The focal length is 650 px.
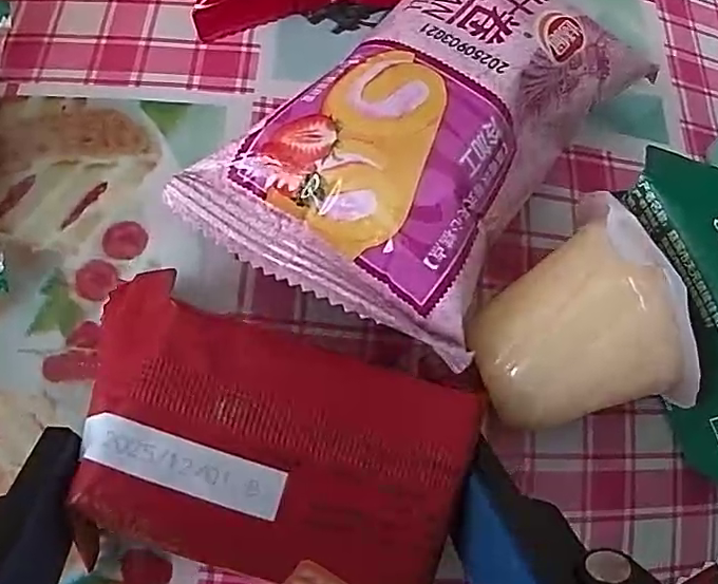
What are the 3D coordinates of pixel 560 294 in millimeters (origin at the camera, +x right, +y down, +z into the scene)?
(38, 1, 118)

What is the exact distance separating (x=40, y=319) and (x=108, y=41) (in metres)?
0.076

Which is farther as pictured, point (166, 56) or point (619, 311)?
point (166, 56)

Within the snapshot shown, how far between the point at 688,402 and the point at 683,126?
98mm

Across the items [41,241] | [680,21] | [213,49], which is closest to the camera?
[41,241]

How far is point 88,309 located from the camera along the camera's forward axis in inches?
5.10

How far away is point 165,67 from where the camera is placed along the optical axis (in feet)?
0.494

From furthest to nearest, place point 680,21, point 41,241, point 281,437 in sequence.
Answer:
point 680,21
point 41,241
point 281,437

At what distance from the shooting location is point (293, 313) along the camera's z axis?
13.8 cm

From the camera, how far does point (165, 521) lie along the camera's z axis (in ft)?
0.309

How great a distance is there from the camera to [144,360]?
0.101 m

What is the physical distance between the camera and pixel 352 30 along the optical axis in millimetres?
163

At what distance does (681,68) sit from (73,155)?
0.598ft

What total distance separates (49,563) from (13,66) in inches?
4.90

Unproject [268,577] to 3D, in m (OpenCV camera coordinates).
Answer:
(-0.013, 0.046, 0.097)

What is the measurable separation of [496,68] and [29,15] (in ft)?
0.408

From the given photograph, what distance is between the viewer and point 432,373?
0.137 m

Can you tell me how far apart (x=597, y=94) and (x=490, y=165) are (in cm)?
4.1

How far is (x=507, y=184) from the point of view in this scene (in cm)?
12.3

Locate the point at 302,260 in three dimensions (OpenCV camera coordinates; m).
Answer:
(-0.011, -0.006, 0.121)

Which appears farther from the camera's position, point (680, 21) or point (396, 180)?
point (680, 21)

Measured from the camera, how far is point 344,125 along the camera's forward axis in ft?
0.382

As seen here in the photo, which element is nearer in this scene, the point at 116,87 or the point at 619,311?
the point at 619,311
